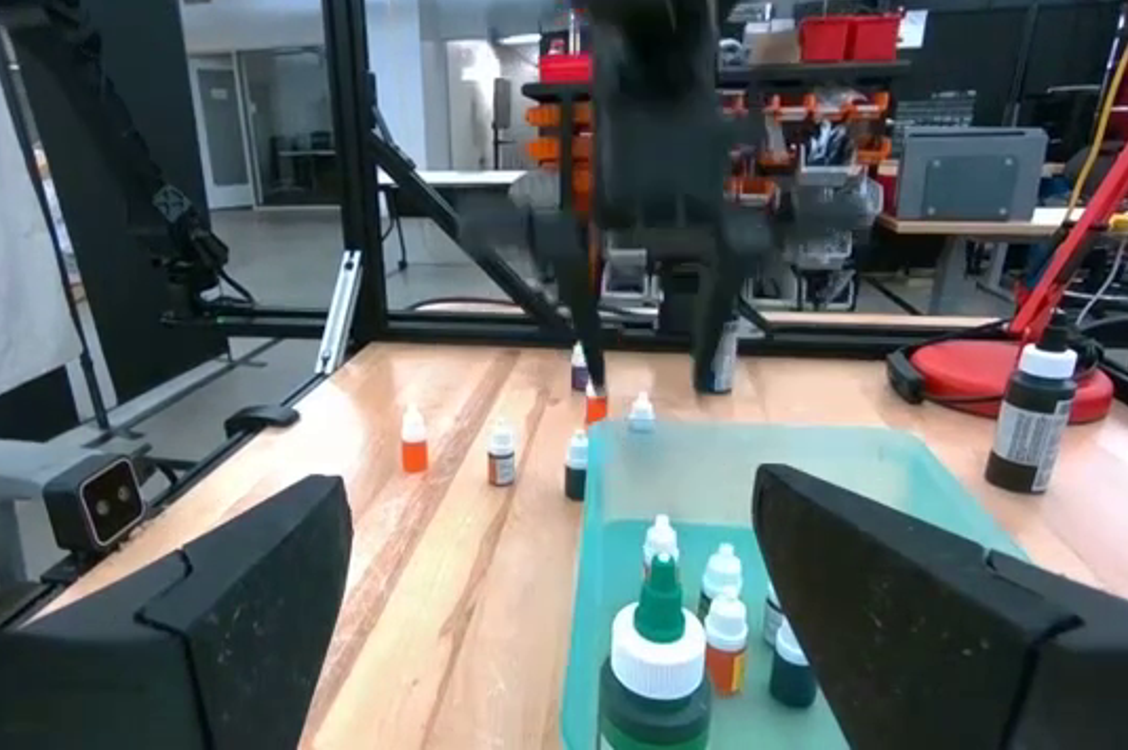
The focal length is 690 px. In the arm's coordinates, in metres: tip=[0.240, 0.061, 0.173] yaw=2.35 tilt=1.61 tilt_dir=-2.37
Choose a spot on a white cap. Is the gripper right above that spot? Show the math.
White cap: at (658, 666)
Going straight down, the gripper lands: below the picture
Offset right in the picture ~ 0.037 m
Offset up in the picture ~ 0.067 m
Picture right, in the arm's axes = (cos(yaw), sin(yaw)) = (cos(2.35), sin(2.35)) = (-0.703, 0.711)
Picture up, in the arm's axes = (-sin(yaw), cos(yaw)) = (-0.711, -0.703)
Move = offset right * picture right + offset up * picture up = 0.037 * (-0.703, 0.711) + 0.067 * (-0.711, -0.703) = (-0.074, -0.021) m
Target = tip + move = (0.240, 0.061) + (-0.074, -0.021) = (0.166, 0.040) m
Length of the move = sqrt((-0.074)**2 + (-0.021)**2) = 0.077 m
Lined up (within 0.02 m)? 0.077 >= 0.02, so no
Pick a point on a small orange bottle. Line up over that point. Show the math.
Small orange bottle: at (414, 424)
Going straight down, the gripper lands: below the picture
Offset right in the picture ~ -0.068 m
Offset up in the picture ~ 0.364 m
Picture right, in the arm's axes = (cos(yaw), sin(yaw)) = (cos(2.35), sin(2.35)) = (-0.703, 0.711)
Picture up, in the arm's axes = (-sin(yaw), cos(yaw)) = (-0.711, -0.703)
Move = offset right * picture right + offset up * picture up = -0.068 * (-0.703, 0.711) + 0.364 * (-0.711, -0.703) = (-0.211, -0.304) m
Target = tip + move = (0.240, 0.061) + (-0.211, -0.304) = (0.029, -0.243) m
Length of the move = sqrt((-0.211)**2 + (-0.304)**2) = 0.370 m
Lined up to begin with (within 0.02 m)? 0.370 >= 0.02, so no
